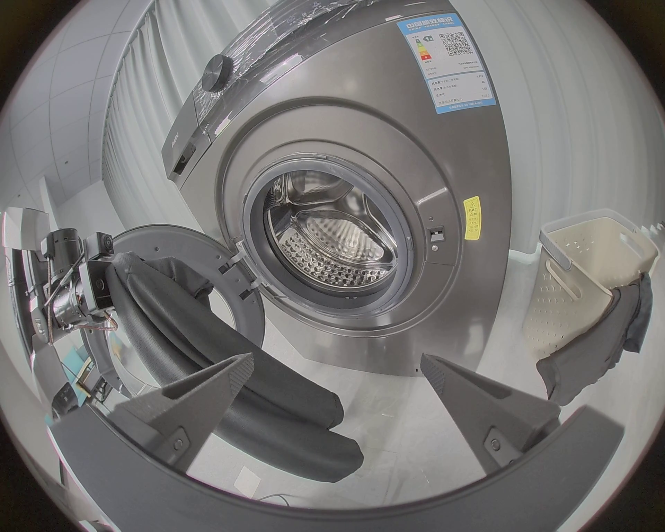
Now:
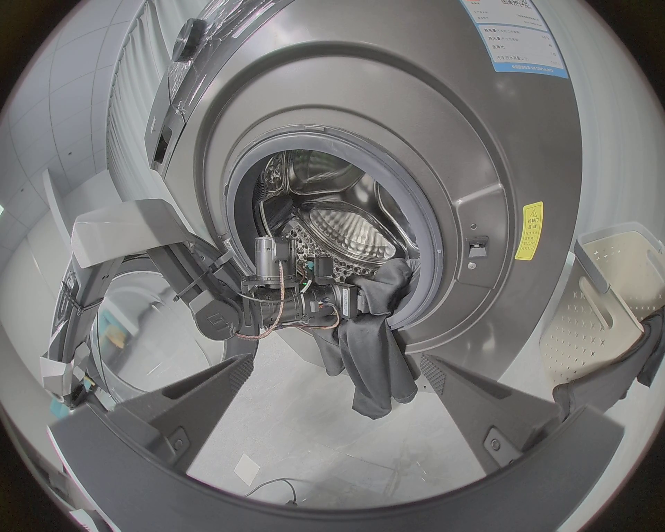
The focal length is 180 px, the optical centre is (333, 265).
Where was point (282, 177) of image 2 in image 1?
[281, 190]
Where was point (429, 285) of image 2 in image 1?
[406, 266]
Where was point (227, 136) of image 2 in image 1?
[248, 157]
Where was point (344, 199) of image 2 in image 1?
[336, 208]
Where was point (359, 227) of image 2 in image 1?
[350, 234]
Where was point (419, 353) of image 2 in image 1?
[407, 332]
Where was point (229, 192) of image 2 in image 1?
[247, 200]
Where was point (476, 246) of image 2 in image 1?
[435, 233]
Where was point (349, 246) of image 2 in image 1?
[342, 251]
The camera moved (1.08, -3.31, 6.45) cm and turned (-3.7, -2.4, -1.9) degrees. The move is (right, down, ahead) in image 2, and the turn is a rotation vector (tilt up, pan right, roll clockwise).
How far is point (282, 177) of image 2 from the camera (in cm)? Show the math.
In image 1: (281, 190)
Lens distortion: too large to triangulate
Depth ≈ 50.4 cm
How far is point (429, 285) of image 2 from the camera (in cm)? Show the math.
In image 1: (406, 266)
Lens distortion: too large to triangulate
Depth ≈ 18.6 cm
